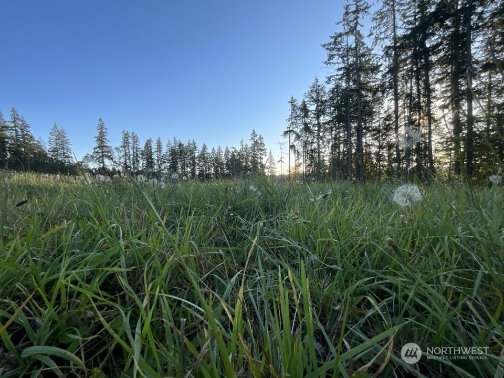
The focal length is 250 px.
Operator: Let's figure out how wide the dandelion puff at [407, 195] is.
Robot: The width of the dandelion puff at [407, 195] is 40 mm.
